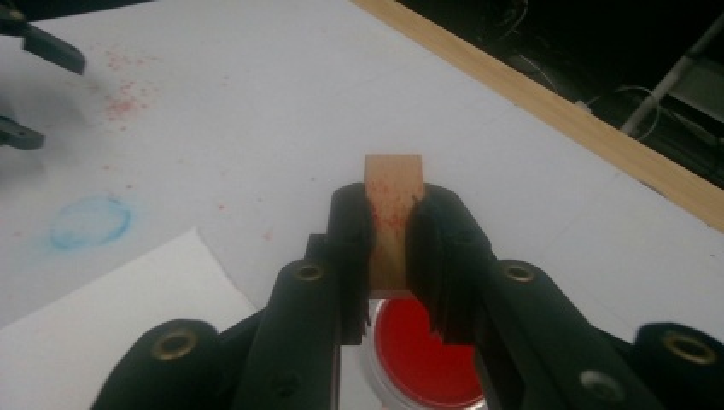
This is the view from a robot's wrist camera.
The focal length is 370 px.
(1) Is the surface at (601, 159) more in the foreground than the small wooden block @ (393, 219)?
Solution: No
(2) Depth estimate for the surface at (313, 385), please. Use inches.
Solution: 1.9 inches
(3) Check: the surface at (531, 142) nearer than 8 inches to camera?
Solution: No
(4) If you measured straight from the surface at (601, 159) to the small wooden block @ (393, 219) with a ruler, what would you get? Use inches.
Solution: 13.7 inches
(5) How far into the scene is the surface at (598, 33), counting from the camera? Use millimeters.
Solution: 1456 millimeters
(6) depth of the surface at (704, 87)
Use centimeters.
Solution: 124.8 centimeters
